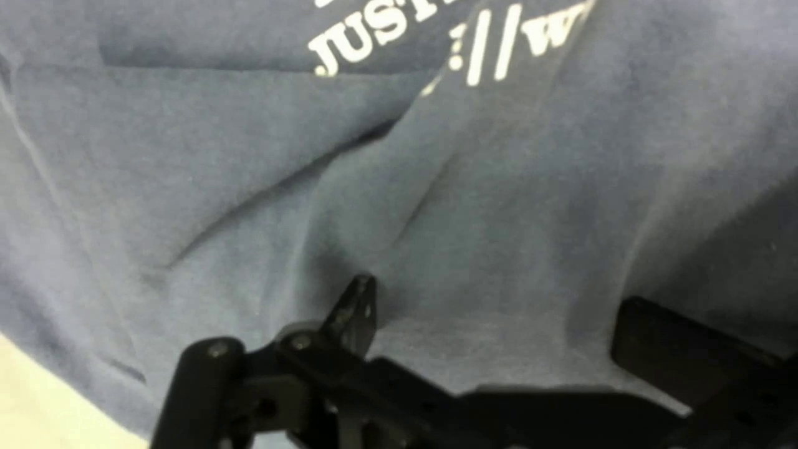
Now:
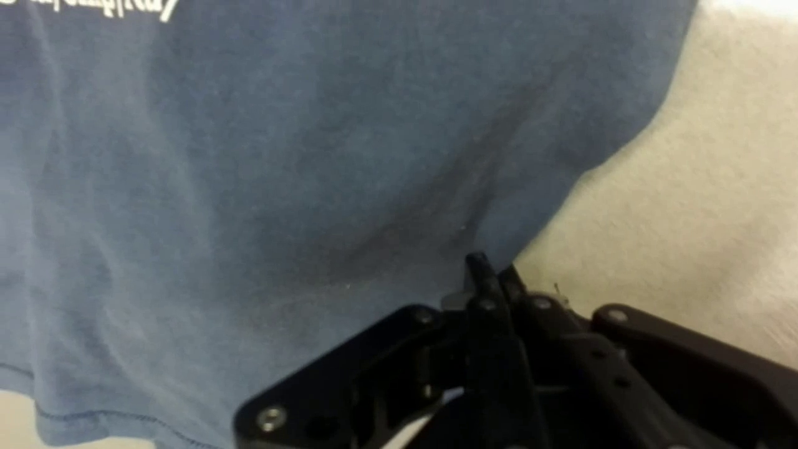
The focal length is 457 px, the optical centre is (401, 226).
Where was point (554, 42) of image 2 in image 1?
out of view
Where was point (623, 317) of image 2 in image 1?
on the gripper
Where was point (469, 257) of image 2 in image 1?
moved
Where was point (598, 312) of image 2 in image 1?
on the gripper
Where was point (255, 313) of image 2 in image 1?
out of view
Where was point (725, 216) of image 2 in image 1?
out of view
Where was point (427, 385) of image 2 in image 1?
on the gripper
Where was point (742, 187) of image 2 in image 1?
out of view
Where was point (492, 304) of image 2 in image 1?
on the gripper
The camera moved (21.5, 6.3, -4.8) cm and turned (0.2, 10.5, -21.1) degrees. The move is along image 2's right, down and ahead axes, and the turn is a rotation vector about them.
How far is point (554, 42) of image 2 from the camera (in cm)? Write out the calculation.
Match in image 1: out of view, so can't triangulate
Depth by eye ≈ 13.2 cm
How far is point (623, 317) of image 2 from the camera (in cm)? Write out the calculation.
Match in image 1: it moves with the camera, so can't triangulate
Depth by eye ≈ 11.8 cm
